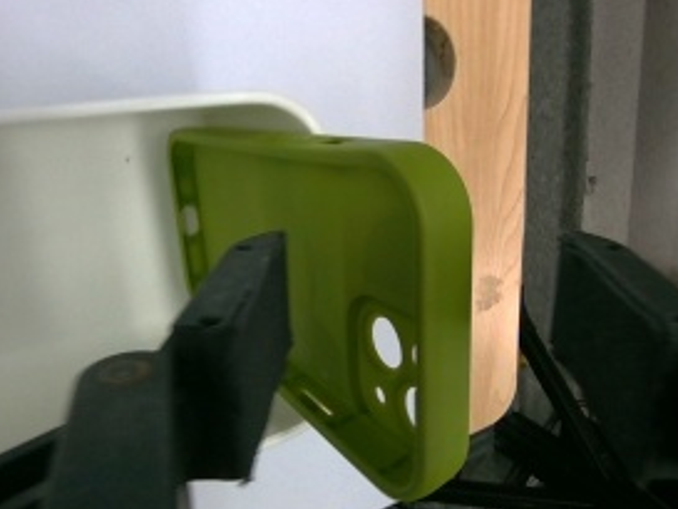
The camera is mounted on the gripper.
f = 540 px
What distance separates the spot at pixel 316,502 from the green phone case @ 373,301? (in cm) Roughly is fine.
around 21 centimetres
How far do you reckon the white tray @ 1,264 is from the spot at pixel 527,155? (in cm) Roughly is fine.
around 119 centimetres
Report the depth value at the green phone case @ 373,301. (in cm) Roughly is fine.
around 12 centimetres
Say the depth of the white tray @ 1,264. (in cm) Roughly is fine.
around 20 centimetres
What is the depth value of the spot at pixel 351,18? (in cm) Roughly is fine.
around 24 centimetres
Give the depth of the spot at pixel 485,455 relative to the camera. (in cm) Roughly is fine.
around 134 centimetres
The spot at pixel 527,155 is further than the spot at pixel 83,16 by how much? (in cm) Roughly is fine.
around 103 centimetres
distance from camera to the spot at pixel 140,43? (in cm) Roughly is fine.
around 20 centimetres
